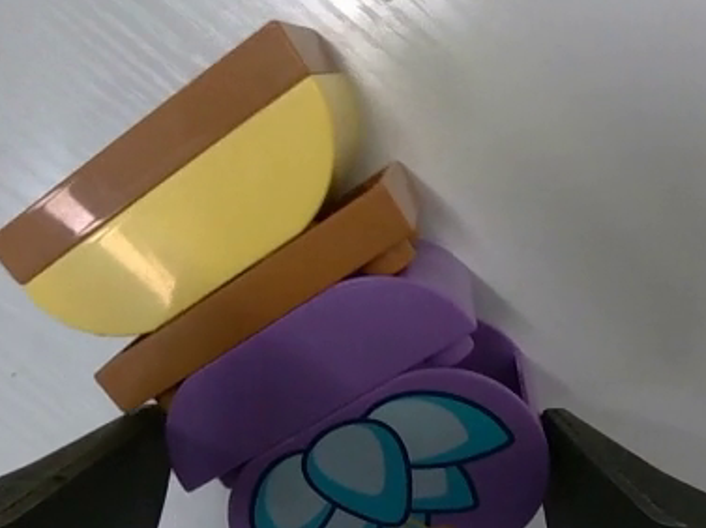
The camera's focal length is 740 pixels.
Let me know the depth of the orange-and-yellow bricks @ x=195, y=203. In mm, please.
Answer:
120 millimetres
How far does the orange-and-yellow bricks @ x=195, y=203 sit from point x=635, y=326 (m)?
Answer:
0.090 metres
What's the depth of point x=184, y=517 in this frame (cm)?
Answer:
17.4 centimetres
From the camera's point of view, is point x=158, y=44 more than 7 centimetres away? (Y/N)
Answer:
Y
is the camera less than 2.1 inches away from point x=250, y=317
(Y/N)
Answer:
N
